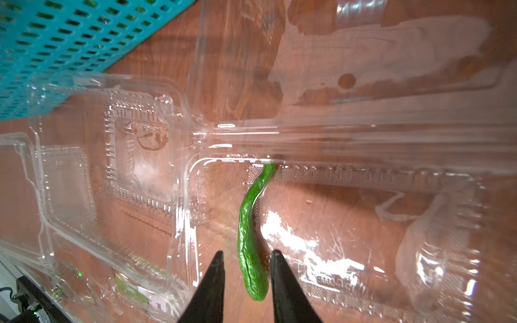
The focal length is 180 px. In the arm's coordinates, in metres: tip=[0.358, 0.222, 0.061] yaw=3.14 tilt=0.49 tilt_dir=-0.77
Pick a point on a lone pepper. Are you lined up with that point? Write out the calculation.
Lone pepper: pixel (246, 232)
Where the gripper would land: (276, 221)
Error right in the picture ~ -0.022 m
Error up in the picture ~ -0.009 m
Picture right, in the arm's axes = (cos(yaw), sin(yaw)) = (cos(3.14), sin(3.14)) = (-1.000, 0.002)
Picture up, in the arm's axes = (-sin(yaw), cos(yaw)) = (-0.002, -1.000)
Move = error right * picture right + error up * picture up = -0.022 * (-1.000, 0.002) + (-0.009) * (-0.002, -1.000) = (0.022, 0.009) m
Target = tip + move = (0.358, 0.222) + (0.022, 0.009) = (0.380, 0.231) m
Length of the move = sqrt(0.022**2 + 0.009**2) = 0.024 m
Lined up (within 0.02 m)? 0.024 >= 0.02, so no
